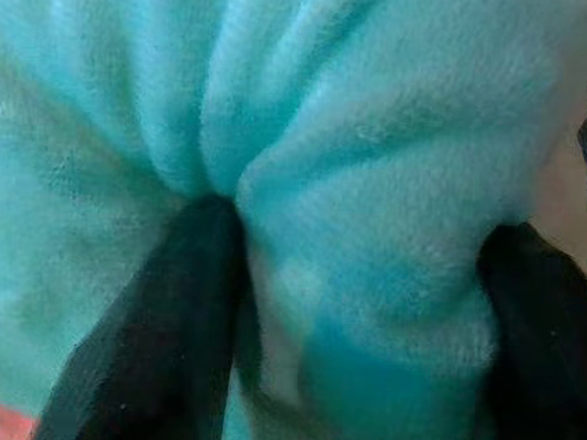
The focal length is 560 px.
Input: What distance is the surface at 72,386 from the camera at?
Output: Around 6.3 centimetres.
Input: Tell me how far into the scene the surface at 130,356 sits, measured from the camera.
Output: Looks like 6.5 centimetres.
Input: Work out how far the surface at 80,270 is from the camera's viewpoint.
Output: Estimated at 9.5 centimetres.
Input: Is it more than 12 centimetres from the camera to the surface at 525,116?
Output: No.
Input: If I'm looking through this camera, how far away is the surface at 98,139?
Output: Around 9.0 centimetres.
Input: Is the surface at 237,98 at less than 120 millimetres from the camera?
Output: Yes.
